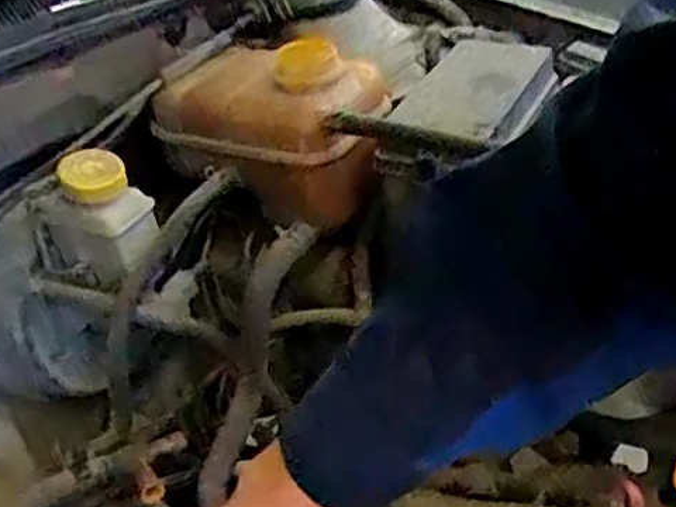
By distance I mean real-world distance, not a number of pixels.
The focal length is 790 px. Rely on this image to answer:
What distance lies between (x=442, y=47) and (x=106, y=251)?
17.31 inches

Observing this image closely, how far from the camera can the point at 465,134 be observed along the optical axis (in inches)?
25.16

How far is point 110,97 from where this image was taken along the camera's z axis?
73.1 cm

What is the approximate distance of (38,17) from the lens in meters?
0.674

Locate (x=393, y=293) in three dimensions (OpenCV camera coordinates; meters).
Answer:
(0.030, 0.022, 0.417)

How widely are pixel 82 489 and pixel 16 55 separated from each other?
13.65 inches

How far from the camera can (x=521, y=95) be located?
2.324 ft

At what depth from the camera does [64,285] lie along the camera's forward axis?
682 millimetres

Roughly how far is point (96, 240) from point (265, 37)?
0.930 ft

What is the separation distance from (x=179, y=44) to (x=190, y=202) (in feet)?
0.636

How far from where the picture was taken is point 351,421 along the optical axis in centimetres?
40.5

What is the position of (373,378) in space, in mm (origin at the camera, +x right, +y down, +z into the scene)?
(19, 65, 403)

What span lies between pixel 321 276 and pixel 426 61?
255mm

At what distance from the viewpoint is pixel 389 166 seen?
670 millimetres

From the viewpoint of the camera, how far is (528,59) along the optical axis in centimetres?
76.1

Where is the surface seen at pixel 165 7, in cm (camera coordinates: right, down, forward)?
(-16.1, -23.0, 77.6)

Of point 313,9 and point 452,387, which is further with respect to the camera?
point 313,9

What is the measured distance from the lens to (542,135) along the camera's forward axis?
0.367 m

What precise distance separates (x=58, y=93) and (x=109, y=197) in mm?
112

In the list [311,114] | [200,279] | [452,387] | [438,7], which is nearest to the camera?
[452,387]

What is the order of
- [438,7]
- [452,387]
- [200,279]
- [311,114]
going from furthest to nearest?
1. [438,7]
2. [200,279]
3. [311,114]
4. [452,387]

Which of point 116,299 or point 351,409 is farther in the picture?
point 116,299

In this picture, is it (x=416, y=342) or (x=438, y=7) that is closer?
(x=416, y=342)
